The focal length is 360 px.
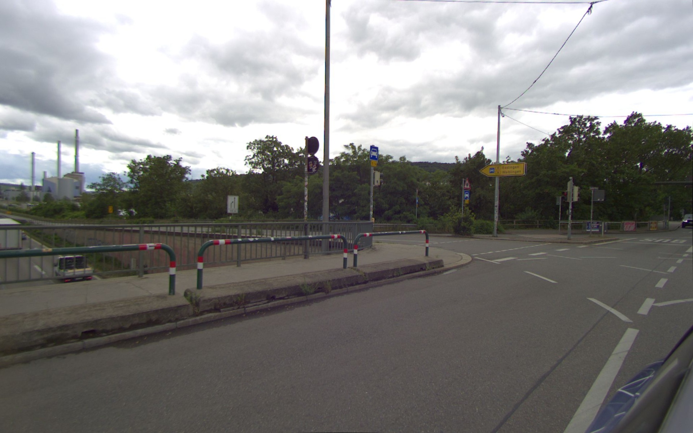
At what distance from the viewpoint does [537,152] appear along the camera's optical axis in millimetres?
36043

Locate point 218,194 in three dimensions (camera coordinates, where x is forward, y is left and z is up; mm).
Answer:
(54209, 18637, 2615)

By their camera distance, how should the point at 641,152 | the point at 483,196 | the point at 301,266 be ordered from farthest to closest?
the point at 641,152
the point at 483,196
the point at 301,266

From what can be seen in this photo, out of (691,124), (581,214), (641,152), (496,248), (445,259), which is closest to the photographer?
(445,259)

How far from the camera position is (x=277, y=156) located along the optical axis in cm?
5102

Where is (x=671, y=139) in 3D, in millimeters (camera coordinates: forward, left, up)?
(46527, -42755, 9158)

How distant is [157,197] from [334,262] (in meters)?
65.1

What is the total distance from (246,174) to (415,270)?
131ft

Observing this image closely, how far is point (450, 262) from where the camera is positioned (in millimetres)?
10132

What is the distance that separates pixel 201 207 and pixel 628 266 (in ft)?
172

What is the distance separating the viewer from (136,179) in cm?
7214

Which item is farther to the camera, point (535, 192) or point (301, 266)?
point (535, 192)

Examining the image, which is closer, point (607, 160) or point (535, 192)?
point (535, 192)

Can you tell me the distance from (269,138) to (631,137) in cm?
4393

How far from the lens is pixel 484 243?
17.7m

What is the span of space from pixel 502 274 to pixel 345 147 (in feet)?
107

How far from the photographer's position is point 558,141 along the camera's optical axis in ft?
134

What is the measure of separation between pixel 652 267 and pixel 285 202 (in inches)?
1400

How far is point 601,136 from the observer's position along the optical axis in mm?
41662

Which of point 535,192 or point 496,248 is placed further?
point 535,192

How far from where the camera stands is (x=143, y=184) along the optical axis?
62407 millimetres

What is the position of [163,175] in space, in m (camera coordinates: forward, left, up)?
(62.70, 31.22, 6.26)

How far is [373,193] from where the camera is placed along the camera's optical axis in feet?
117
